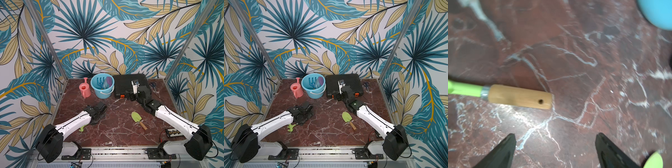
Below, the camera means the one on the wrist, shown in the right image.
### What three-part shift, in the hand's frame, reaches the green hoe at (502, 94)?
6.5 centimetres to the left, 2.4 centimetres up, 3.6 centimetres forward.

